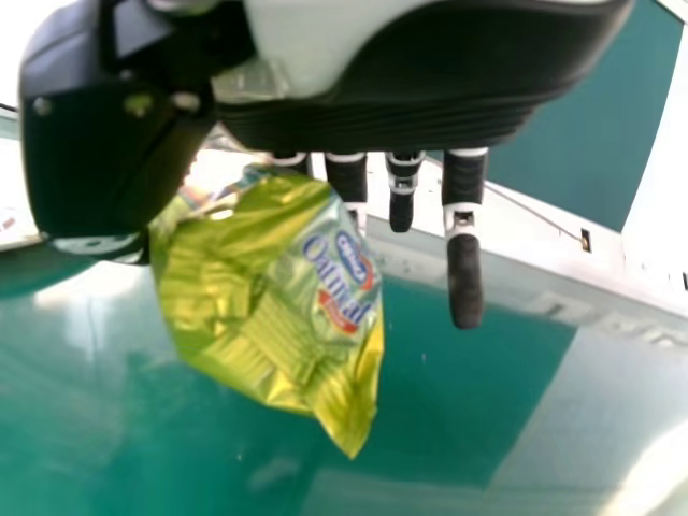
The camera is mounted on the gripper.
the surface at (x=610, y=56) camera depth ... 23.9 in
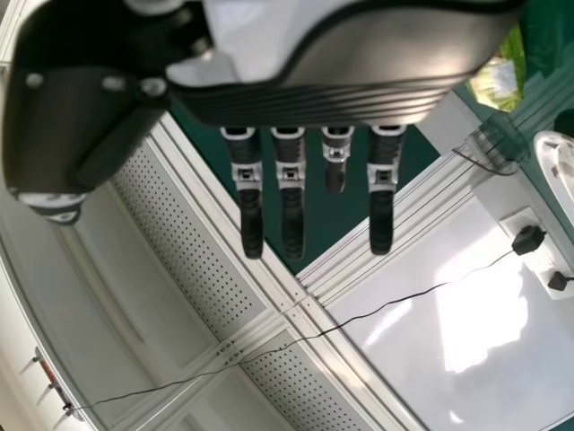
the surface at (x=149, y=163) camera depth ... 37.9 in
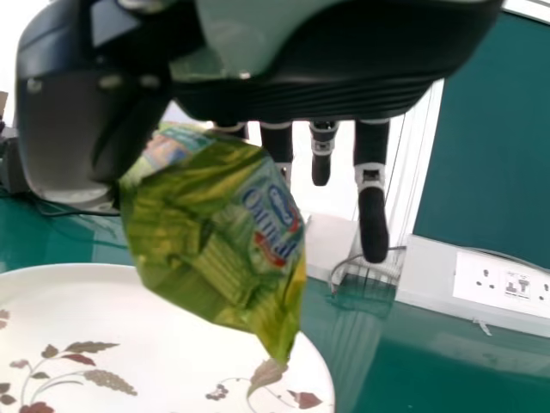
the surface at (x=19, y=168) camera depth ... 18.3 in
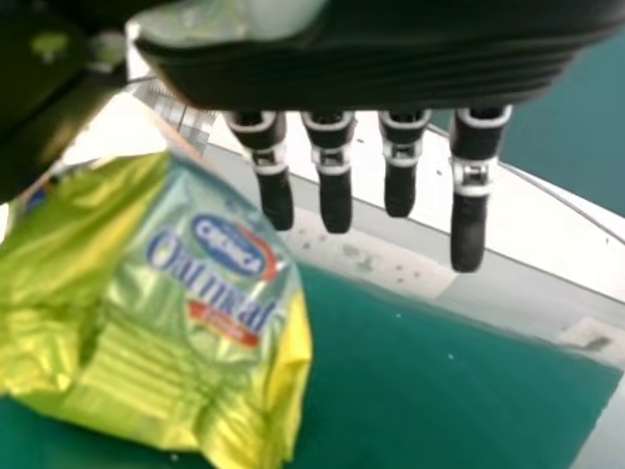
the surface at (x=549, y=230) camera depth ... 22.7 in
